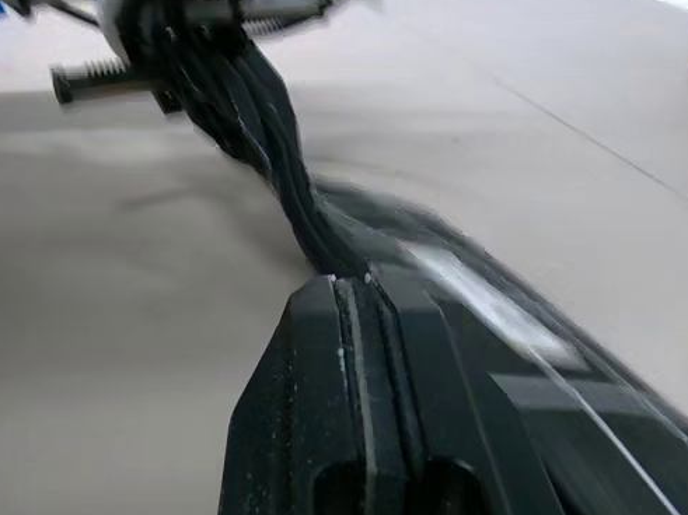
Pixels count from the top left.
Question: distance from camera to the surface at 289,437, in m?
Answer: 0.061 m

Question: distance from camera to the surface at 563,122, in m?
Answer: 0.401 m

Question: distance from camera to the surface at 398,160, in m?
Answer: 0.331 m

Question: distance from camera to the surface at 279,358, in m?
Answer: 0.072 m

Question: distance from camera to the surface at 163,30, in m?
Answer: 0.215 m

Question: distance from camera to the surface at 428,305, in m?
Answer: 0.078 m

